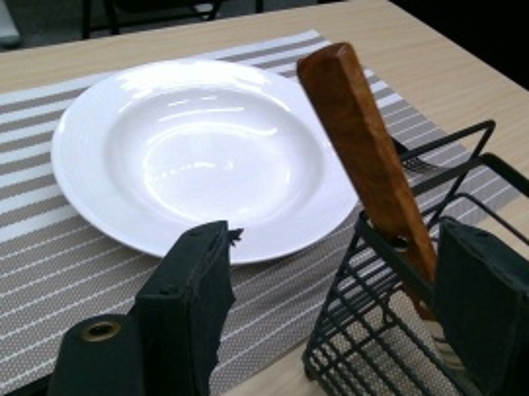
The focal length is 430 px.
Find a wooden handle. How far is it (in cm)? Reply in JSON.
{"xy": [330, 75], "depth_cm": 11.2}
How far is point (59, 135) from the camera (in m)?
0.273
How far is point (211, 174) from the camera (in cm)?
31.3
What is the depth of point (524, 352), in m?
0.072
